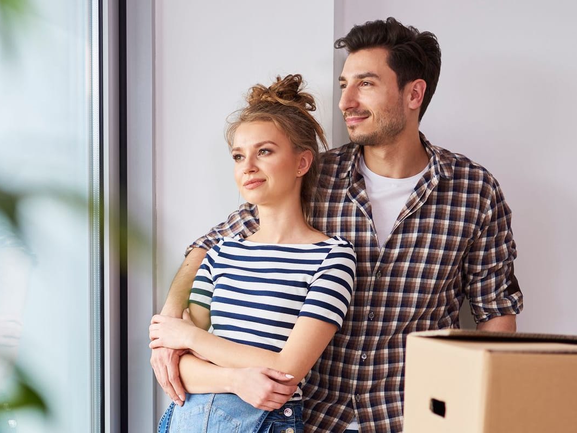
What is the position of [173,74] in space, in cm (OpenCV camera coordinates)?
(-33, -41, 169)

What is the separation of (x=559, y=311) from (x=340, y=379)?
2.44ft

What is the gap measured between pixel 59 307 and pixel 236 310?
41cm

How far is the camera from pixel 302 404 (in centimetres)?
141

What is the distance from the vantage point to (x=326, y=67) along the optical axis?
1633 millimetres

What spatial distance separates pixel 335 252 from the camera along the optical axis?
1297 mm

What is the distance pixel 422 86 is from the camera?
62.3 inches

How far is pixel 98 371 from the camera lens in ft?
5.39

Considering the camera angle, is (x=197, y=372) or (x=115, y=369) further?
(x=115, y=369)

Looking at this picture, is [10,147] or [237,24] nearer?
[10,147]

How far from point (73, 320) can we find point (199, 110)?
677 mm

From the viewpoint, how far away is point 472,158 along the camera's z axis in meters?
1.80

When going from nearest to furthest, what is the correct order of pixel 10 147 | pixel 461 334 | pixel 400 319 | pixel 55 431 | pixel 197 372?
pixel 55 431, pixel 10 147, pixel 461 334, pixel 197 372, pixel 400 319

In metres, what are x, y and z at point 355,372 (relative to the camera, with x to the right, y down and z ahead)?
(0.16, 0.38, 1.45)

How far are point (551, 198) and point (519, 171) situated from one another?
120 mm

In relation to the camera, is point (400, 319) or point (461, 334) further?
point (400, 319)

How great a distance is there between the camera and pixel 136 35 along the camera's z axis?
5.55 feet

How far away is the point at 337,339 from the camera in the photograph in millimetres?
1484

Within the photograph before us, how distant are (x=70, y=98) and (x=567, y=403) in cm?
124

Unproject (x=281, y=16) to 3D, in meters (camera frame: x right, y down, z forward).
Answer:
(-0.02, -0.56, 1.65)

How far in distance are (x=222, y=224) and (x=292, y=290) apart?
375 millimetres

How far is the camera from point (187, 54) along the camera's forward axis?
169 cm

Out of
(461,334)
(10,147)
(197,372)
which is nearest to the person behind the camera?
(10,147)
